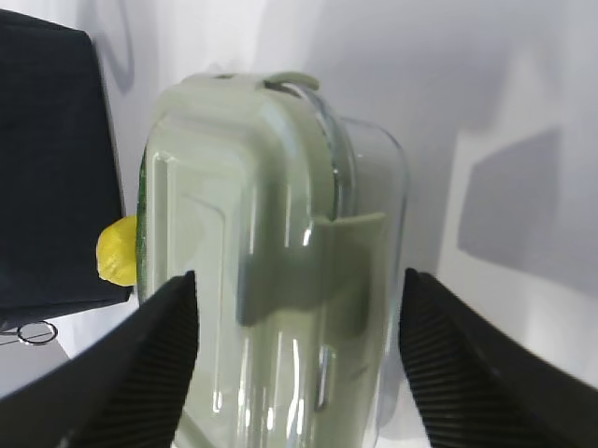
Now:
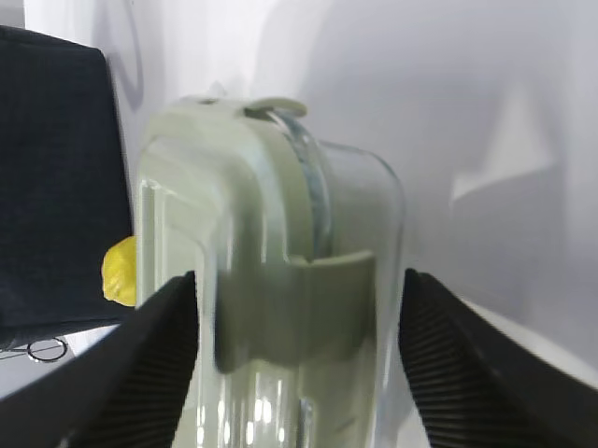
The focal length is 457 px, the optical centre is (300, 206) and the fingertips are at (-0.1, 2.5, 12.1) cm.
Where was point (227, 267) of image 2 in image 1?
[250, 230]
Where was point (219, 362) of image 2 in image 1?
[242, 317]
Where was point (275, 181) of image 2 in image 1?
[300, 148]
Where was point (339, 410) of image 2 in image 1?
[353, 358]
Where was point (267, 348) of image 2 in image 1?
[290, 299]
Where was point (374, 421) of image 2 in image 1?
[378, 378]
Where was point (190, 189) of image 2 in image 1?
[208, 160]
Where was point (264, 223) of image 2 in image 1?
[289, 188]
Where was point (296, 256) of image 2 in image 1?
[319, 216]
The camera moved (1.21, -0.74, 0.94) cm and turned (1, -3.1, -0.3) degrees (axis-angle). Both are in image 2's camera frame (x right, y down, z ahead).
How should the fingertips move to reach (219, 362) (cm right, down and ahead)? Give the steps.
Match in image 1: (242, 317)
Lens distortion: small
With the camera's turn undone = (242, 317) rotated by (-1, 3.1, 0.3) degrees = (266, 325)
Parallax in x = 266 − 219 = 47 px
Pixels from centre = 266 − 300 = -34 px
Depth = (focal length × move right − pixels from centre × move ahead) / parallax = (457 × 1.21 − (-34) × 0.94) / 47 = (552.97 − (-31.96)) / 47 = 584.93 / 47 = 12.4 cm
Right of the camera = (x − centre x) × depth / focal length = (219 − 300) × 12.4 / 457 = -2.2 cm
Down from the camera = (y − centre y) × depth / focal length = (362 − 206) × 12.4 / 457 = 4.2 cm
From the fingertips = (right, down, depth) − fingertips = (-2.2, 4.2, 12.4) − (-0.1, 2.5, 12.1) = (-2.1, 1.7, 0.3) cm
Is that point where the fingertips would close? maybe
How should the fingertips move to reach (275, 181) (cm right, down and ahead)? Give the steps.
Match in image 1: (300, 148)
Lens distortion: small
With the camera's turn undone = (300, 148) rotated by (-1, 3.1, 0.3) degrees = (325, 156)
Parallax in x = 325 − 275 = 50 px
Pixels from centre = 325 − 300 = 25 px
Depth = (focal length × move right − pixels from centre × move ahead) / parallax = (457 × 1.21 − 25 × 0.94) / 50 = (552.97 − 23.5) / 50 = 529.47 / 50 = 10.6 cm
Right of the camera = (x − centre x) × depth / focal length = (275 − 300) × 10.6 / 457 = -0.6 cm
Down from the camera = (y − centre y) × depth / focal length = (181 − 206) × 10.6 / 457 = -0.6 cm
From the fingertips = (right, down, depth) − fingertips = (-0.6, -0.6, 10.6) − (-0.1, 2.5, 12.1) = (-0.5, -3.1, -1.5) cm
Is that point where the fingertips would close? no
